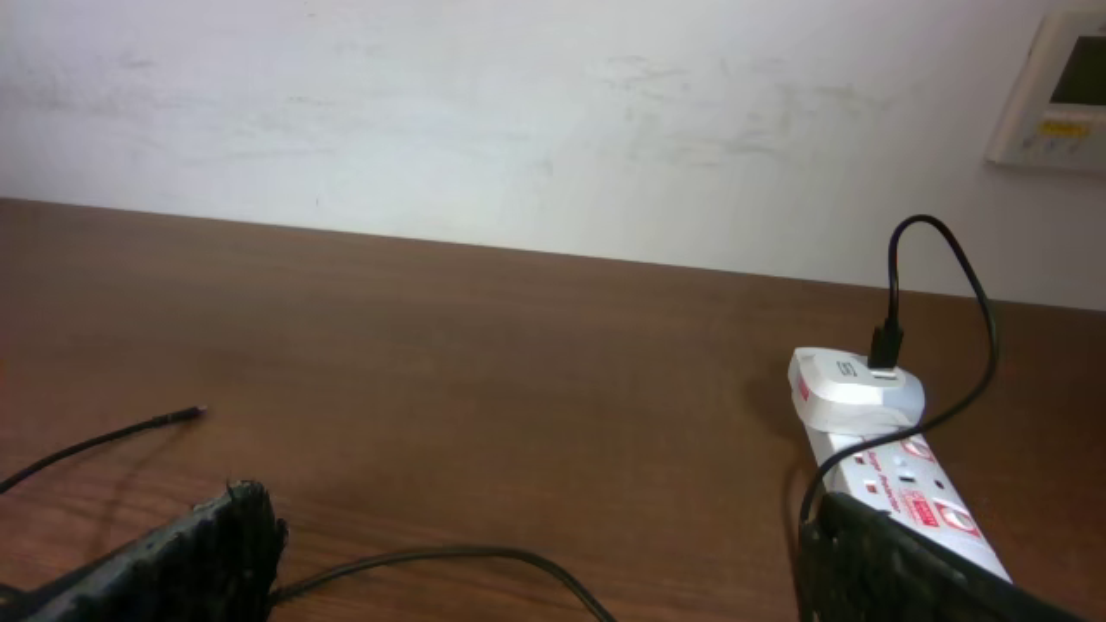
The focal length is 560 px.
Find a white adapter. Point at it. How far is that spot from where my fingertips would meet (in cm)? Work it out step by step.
Where the fingertips would meet: at (546, 514), depth: about 9.5 cm
White adapter: at (854, 399), depth: about 33.1 cm
Forward = object depth - fingertip depth = 33.1 - 9.5 = 23.6 cm
Right of the fingertips: about 18.2 cm
Down from the fingertips: about 1.9 cm
Straight-line distance = sqrt(forward^2 + right^2 + down^2) = sqrt(23.6^2 + 18.2^2 + 1.9^2) = 29.9 cm
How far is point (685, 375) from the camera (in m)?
0.439
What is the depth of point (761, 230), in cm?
58.9
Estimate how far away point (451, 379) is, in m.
0.419
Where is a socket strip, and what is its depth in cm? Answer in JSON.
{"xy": [892, 476], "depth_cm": 31.1}
